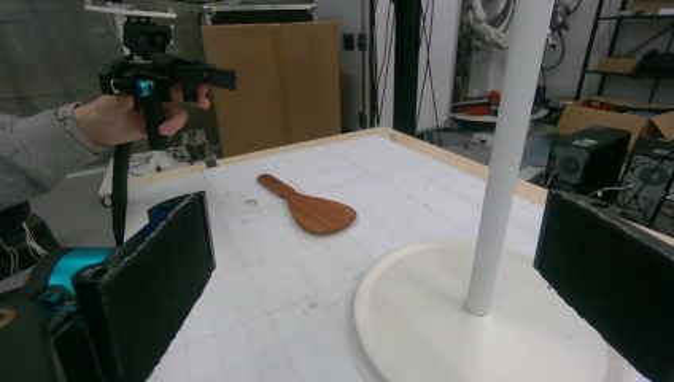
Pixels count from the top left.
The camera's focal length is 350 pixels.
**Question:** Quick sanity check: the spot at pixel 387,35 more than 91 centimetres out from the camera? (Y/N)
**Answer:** Y.

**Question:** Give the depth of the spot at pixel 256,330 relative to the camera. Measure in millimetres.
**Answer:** About 296 millimetres from the camera.

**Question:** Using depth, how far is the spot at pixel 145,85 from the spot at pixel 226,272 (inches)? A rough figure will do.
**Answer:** My estimate is 8 inches.

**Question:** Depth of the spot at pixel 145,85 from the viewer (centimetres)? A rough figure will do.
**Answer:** Approximately 35 centimetres.

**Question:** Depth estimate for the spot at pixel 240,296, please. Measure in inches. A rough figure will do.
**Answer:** Approximately 13 inches.

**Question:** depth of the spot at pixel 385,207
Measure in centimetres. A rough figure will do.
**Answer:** 48 centimetres.

